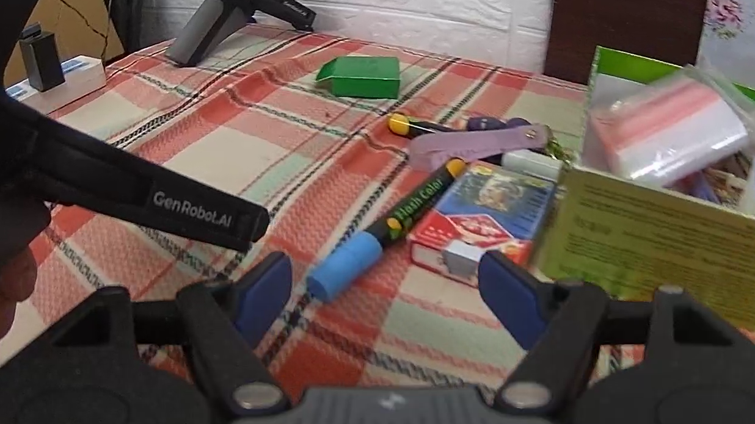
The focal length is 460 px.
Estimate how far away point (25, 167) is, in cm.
9.4
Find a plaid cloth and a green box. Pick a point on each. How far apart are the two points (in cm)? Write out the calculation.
Plaid cloth: at (245, 124), depth ≈ 35.7 cm
Green box: at (354, 77), depth ≈ 39.8 cm
Offset in the image plane ≈ 9.6 cm
Depth offset = 39.8 - 35.7 = 4.1 cm
Straight-line distance = sqrt(offset in the image plane^2 + depth offset^2) = sqrt(9.6^2 + 4.1^2) = 10.4 cm
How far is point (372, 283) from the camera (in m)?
0.222
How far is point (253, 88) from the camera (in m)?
0.411
